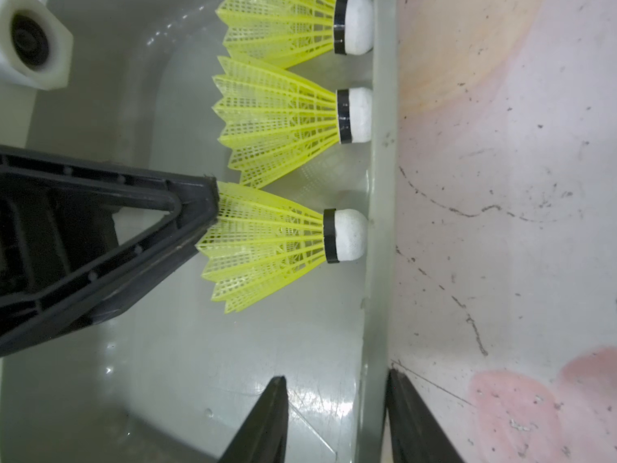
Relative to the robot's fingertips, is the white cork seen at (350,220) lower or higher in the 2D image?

The white cork seen at (350,220) is higher in the 2D image.

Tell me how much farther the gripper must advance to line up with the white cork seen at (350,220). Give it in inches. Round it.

The white cork seen at (350,220): 2 in.

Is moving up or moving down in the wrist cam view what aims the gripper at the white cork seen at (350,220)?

Up.

